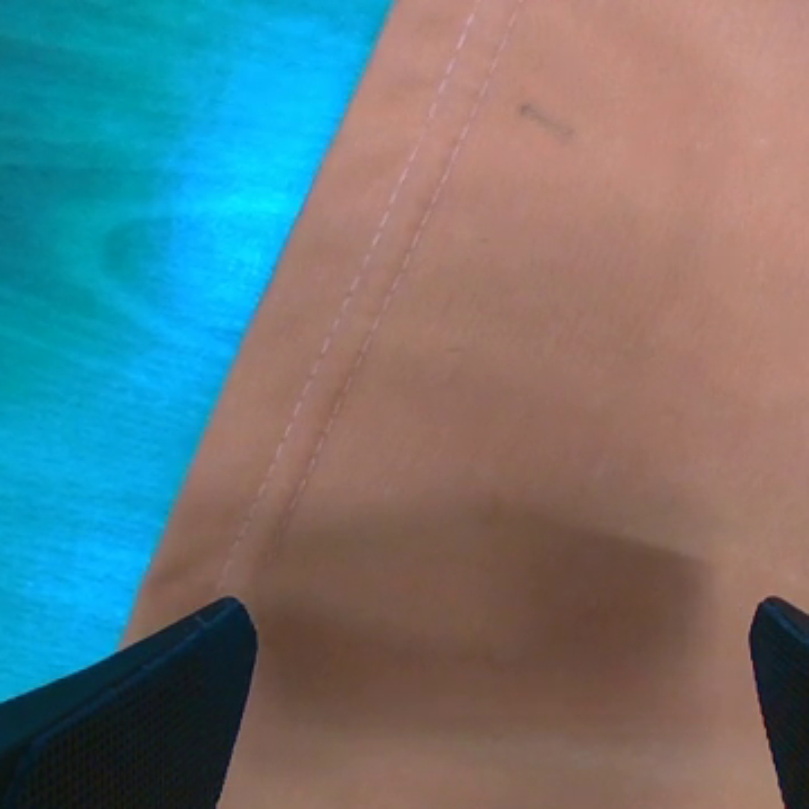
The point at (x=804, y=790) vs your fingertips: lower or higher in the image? lower
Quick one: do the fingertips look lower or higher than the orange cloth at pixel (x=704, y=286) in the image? lower
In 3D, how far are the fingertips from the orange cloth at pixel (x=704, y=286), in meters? ~0.07 meters
